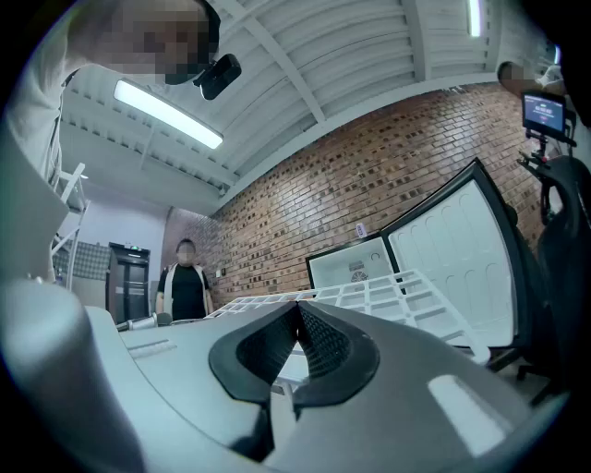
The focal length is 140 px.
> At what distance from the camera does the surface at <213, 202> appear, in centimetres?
~211.9 centimetres
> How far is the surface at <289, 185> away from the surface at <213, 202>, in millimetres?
~1524 millimetres
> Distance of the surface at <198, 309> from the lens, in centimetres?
~111.4 centimetres
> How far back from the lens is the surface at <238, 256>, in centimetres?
~158.9 centimetres
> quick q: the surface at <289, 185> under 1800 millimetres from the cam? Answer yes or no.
Yes
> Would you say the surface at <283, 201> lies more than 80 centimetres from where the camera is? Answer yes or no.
Yes
